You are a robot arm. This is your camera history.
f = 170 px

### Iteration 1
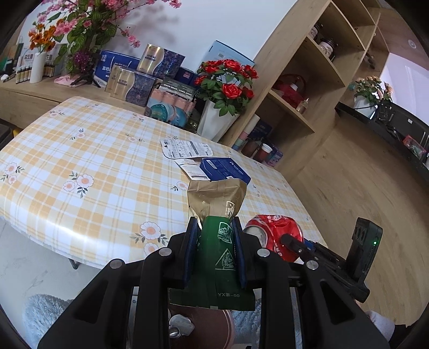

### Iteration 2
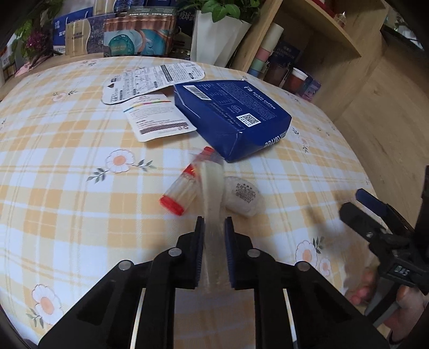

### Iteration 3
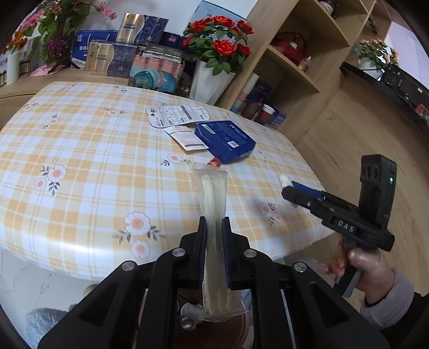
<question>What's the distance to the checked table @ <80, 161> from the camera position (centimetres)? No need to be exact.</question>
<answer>22 cm.</answer>
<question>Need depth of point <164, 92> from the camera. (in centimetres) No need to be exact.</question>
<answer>56 cm.</answer>
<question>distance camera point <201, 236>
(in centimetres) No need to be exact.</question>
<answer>9 cm.</answer>
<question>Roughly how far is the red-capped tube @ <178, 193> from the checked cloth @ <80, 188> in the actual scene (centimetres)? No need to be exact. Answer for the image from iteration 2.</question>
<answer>10 cm.</answer>
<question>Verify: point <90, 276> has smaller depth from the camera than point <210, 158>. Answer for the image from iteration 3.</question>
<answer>Yes.</answer>
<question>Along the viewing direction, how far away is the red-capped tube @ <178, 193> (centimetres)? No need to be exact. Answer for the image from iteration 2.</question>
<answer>14 cm.</answer>
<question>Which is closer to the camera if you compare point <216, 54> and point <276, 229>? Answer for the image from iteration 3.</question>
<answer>Point <276, 229>.</answer>
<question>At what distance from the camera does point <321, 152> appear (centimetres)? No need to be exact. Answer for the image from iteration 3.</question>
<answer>78 cm.</answer>
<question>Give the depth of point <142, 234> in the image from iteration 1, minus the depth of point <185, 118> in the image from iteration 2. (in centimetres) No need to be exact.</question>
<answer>7 cm.</answer>
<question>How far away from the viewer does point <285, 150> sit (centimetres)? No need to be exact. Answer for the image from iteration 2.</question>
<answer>25 cm.</answer>
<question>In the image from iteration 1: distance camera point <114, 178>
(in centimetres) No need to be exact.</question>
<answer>31 cm.</answer>
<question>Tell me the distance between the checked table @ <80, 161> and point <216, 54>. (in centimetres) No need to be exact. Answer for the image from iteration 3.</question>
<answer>55 cm.</answer>
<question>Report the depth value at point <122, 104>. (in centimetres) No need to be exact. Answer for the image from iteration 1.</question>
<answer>66 cm.</answer>
